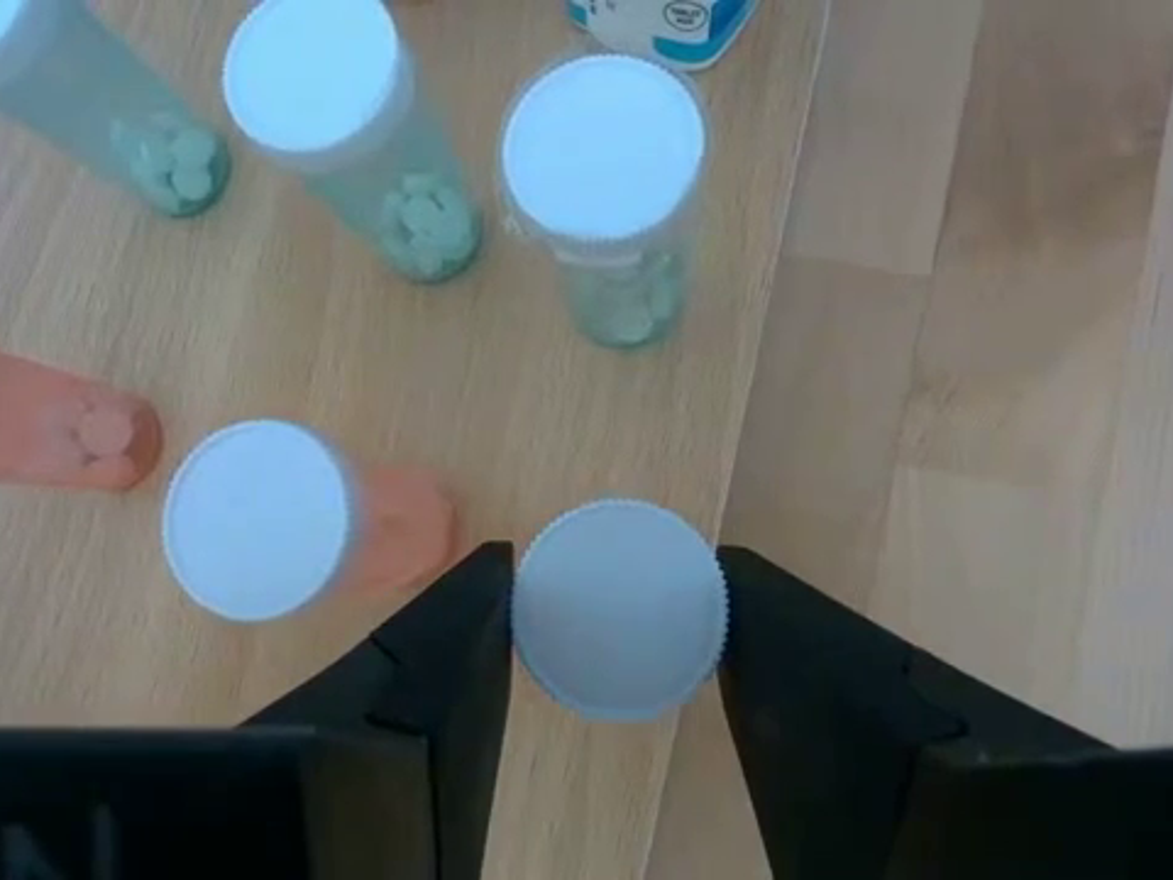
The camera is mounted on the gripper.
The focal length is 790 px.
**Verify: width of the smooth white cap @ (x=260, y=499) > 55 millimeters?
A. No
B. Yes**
A

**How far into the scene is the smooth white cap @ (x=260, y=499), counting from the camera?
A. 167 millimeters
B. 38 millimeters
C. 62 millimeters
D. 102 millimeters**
D

